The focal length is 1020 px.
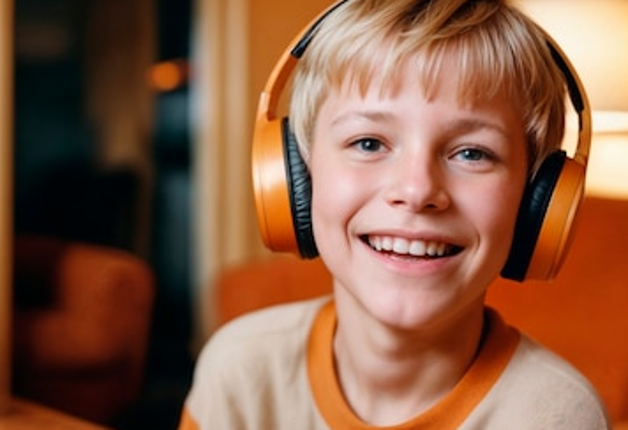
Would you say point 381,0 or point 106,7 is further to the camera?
point 106,7

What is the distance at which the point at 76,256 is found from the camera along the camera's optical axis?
185 cm

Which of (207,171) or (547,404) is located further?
(207,171)

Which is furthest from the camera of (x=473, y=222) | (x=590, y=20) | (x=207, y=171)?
(x=207, y=171)

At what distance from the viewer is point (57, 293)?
188 cm

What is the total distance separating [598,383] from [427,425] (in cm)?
83

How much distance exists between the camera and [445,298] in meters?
0.80

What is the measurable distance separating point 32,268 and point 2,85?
0.37 meters

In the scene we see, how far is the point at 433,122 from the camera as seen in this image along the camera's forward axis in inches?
31.1

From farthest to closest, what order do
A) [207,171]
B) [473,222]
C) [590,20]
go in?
[207,171]
[590,20]
[473,222]

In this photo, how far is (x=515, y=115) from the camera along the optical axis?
0.83 metres

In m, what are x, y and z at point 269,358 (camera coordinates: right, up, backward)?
(-0.04, -0.13, -0.94)

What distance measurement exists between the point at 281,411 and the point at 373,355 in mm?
104

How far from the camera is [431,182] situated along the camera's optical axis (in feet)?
2.54

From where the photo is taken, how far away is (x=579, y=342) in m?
1.62

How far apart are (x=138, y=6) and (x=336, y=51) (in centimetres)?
144

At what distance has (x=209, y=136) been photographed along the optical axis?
7.41 feet

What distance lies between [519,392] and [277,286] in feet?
2.90

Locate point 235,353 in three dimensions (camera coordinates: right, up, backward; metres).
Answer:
(-0.07, -0.13, -0.95)

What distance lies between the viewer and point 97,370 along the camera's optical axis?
1.85 m

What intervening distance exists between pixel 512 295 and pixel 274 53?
92 centimetres

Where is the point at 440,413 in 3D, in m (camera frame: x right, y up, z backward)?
(0.11, -0.17, -0.85)

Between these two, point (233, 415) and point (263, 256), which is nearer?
point (233, 415)
